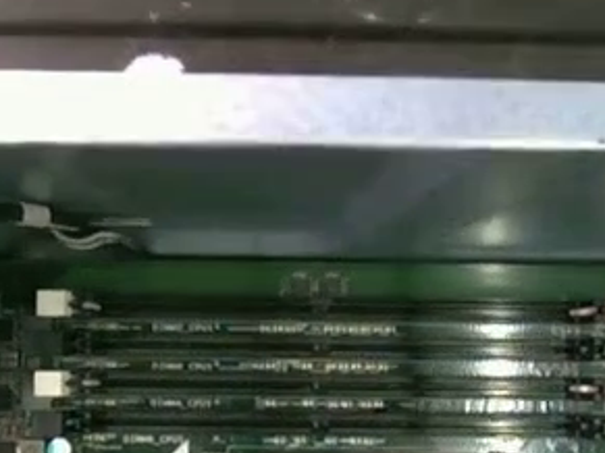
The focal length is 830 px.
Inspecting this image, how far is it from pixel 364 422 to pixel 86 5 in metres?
0.166

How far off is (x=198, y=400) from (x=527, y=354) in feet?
0.293

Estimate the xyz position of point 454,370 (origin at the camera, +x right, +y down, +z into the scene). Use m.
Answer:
(0.041, 0.039, 0.227)

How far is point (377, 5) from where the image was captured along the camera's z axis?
0.080 metres

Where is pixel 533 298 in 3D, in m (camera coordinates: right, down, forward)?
(0.062, 0.020, 0.233)

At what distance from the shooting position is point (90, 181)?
15.3 centimetres

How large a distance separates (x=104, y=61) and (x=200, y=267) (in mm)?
146

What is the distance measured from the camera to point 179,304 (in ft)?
0.720

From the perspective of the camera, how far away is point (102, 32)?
7.7 cm

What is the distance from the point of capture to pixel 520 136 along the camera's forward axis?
0.266 ft

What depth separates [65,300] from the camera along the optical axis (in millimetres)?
199

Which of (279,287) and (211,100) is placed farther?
(279,287)

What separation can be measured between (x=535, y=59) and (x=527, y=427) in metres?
0.166

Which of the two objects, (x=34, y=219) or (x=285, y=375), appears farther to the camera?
(x=285, y=375)

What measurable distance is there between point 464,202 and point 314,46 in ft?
0.312

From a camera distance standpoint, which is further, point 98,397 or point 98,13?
point 98,397

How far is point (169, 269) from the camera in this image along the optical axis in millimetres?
221

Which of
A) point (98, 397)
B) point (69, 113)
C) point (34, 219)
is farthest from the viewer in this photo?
point (98, 397)

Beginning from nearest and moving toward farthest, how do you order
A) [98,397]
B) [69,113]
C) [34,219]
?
[69,113], [34,219], [98,397]

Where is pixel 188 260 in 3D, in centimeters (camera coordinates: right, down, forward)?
(-3.0, 0.9, 21.8)

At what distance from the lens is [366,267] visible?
22.6 centimetres

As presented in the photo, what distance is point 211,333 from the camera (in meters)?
0.219
